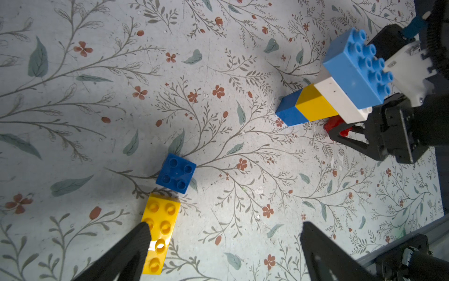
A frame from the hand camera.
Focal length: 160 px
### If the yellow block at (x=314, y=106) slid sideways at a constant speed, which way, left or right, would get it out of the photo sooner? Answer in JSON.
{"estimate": "right"}

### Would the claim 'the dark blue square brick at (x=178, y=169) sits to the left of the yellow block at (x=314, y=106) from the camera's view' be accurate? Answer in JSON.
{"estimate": "yes"}

